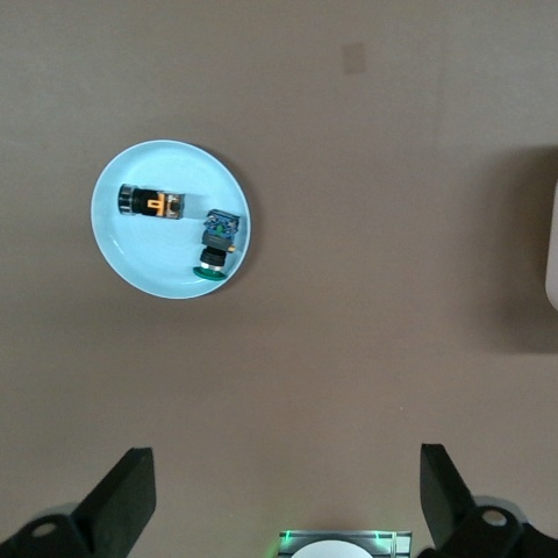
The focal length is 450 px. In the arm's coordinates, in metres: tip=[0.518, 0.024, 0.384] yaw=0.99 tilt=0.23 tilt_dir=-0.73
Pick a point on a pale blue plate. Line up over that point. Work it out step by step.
Pale blue plate: at (154, 252)
Spot straight below the gripper: (320, 234)
Offset right in the image ≈ -0.203 m
Offset up in the image ≈ -0.017 m
Image right, in the arm's axes = (cos(yaw), sin(yaw)) = (cos(0.99), sin(0.99)) = (0.549, 0.836)
Image up, in the arm's axes = (-sin(yaw), cos(yaw)) = (-0.836, 0.549)
Move = offset right × image right + offset up × image up = -0.203 × (0.549, 0.836) + (-0.017) × (-0.836, 0.549) = (-0.097, -0.179) m
Target = tip + move = (0.518, 0.024) + (-0.097, -0.179) = (0.421, -0.155) m
Length of the move = √((-0.097)² + (-0.179)²) = 0.204 m
Lined up before the move (within 0.02 m)? 0.204 ≥ 0.02, so no
